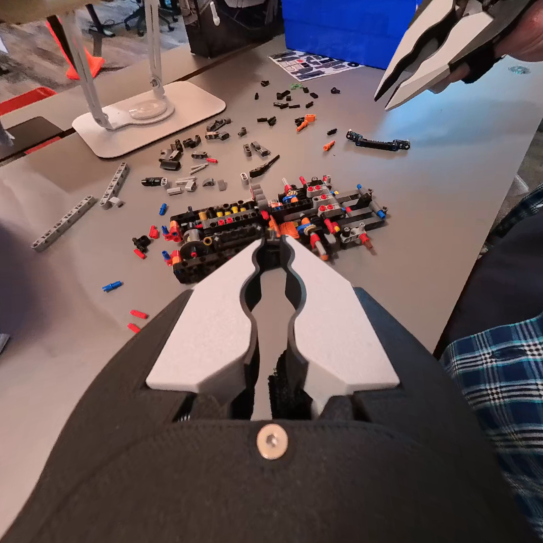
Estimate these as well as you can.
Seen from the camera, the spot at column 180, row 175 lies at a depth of 0.34 m.
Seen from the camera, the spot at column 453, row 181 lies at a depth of 0.30 m.
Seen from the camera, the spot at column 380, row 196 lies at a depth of 0.30 m.
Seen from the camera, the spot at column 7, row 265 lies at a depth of 0.27 m.
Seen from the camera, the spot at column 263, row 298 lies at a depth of 0.23 m.
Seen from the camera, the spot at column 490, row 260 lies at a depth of 0.23 m.
